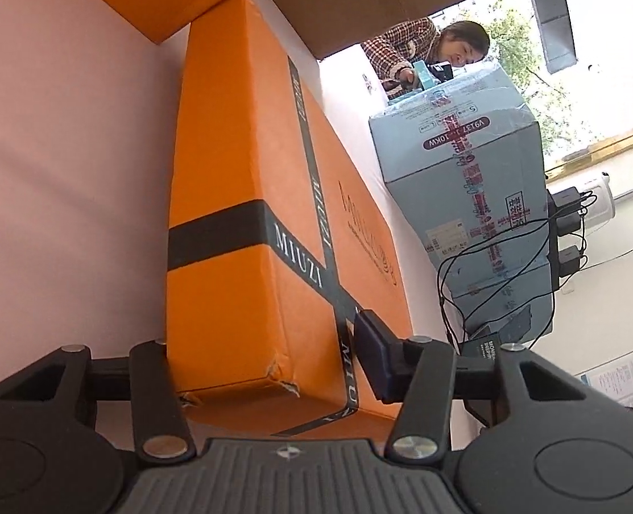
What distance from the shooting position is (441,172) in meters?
0.69

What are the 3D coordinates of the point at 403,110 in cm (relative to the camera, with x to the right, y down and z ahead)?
(16.5, -27.0, 74.9)

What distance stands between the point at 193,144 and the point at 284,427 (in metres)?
0.10

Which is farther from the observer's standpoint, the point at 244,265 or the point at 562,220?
the point at 562,220

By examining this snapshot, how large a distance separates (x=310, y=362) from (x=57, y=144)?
11.0 cm

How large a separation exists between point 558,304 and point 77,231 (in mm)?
3128

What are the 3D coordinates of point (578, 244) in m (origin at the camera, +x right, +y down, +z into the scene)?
(0.769, -0.020, 1.082)

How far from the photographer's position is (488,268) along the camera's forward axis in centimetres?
99.3

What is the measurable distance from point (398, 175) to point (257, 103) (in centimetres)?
58.1

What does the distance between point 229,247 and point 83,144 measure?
7.7 centimetres

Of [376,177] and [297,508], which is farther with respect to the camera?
[376,177]

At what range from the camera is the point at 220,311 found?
0.335ft

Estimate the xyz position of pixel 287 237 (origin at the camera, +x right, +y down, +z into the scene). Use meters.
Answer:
(-0.008, -0.006, 0.123)

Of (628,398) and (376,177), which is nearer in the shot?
(376,177)

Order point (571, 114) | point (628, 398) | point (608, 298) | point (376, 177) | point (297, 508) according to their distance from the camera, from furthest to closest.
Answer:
point (571, 114) > point (608, 298) > point (628, 398) > point (376, 177) > point (297, 508)

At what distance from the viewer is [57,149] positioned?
12.3cm

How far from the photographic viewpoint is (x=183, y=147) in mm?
139

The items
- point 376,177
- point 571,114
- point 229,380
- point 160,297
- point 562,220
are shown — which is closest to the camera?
point 229,380

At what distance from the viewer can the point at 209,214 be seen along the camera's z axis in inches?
4.70

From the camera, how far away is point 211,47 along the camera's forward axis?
16.8cm

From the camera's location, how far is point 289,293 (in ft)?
0.36

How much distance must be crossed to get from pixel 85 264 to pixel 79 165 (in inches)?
1.45

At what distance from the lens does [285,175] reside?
0.14 metres
